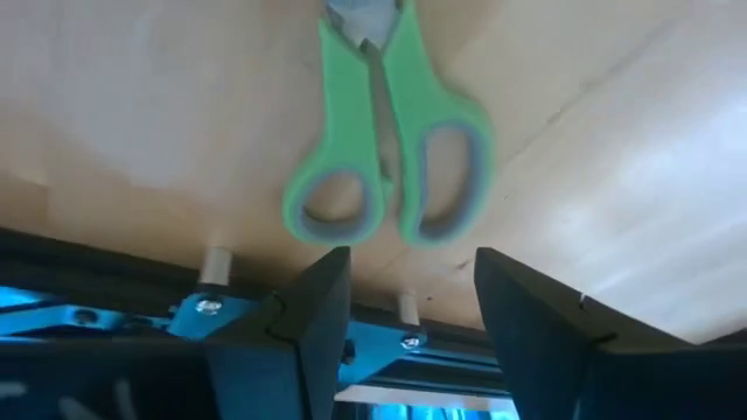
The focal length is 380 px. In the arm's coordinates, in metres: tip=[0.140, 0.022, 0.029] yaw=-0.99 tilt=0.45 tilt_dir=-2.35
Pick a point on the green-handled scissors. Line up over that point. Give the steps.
Green-handled scissors: pixel (428, 110)
Where the gripper would land: (389, 176)
Gap right in the picture ~ 0.012 m
Gap up in the picture ~ 0.027 m
Picture right, in the arm's axes = (cos(yaw), sin(yaw)) = (cos(-0.99), sin(-0.99)) = (0.549, -0.836)
Picture up, in the arm's axes = (-sin(yaw), cos(yaw)) = (0.836, 0.549)
Move = gap right * picture right + gap up * picture up = 0.012 * (0.549, -0.836) + 0.027 * (0.836, 0.549) = (0.029, 0.005) m
New position = tip + move = (0.140, 0.022) + (0.029, 0.005) = (0.169, 0.027) m
Length of the move = sqrt(0.029**2 + 0.005**2) = 0.029 m
Already lined up (within 0.02 m)? 0.029 >= 0.02, so no
